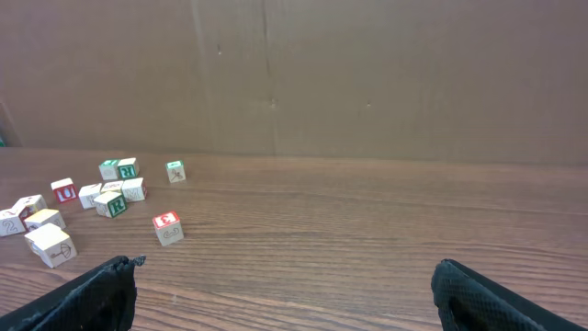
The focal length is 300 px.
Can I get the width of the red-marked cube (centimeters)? 3.3 cm
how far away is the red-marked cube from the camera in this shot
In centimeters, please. 39.2 cm
